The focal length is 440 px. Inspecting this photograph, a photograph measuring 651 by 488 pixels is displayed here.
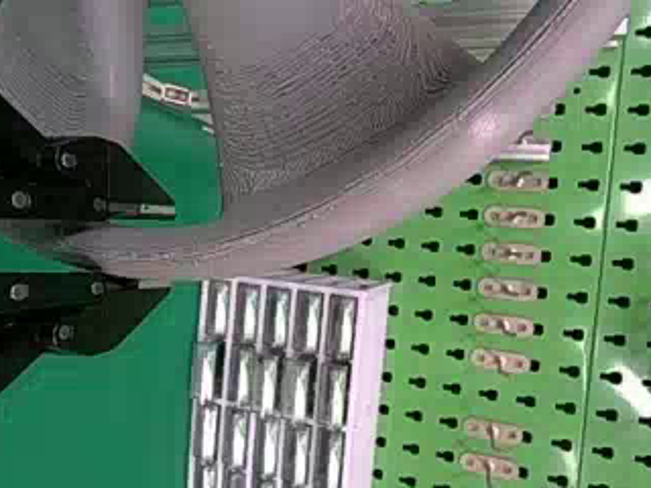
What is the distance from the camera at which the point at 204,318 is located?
57.8cm

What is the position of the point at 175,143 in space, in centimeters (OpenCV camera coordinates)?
(-17.4, -11.8, 52.3)

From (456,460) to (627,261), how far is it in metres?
0.359

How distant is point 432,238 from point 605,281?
0.232m

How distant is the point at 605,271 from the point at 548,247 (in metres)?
0.076

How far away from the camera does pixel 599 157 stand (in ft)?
1.826

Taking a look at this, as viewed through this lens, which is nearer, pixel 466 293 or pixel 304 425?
pixel 304 425

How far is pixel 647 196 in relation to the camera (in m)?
0.537

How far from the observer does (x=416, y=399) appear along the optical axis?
2.076 ft

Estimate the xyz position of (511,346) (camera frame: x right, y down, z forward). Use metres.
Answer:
(0.256, 0.142, 0.589)

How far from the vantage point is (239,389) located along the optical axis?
0.555 metres

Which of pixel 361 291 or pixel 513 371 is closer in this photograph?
pixel 361 291

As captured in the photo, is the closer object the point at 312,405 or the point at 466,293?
the point at 312,405

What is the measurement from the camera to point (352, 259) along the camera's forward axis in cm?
66.8

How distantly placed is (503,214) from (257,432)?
433 millimetres

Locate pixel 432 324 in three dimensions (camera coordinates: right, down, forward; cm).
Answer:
(15.4, 11.6, 62.7)

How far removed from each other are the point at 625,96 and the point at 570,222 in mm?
176

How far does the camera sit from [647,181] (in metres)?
0.537

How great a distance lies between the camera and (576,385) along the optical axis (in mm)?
561

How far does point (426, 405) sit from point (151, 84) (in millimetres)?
540

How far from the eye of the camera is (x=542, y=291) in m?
0.584
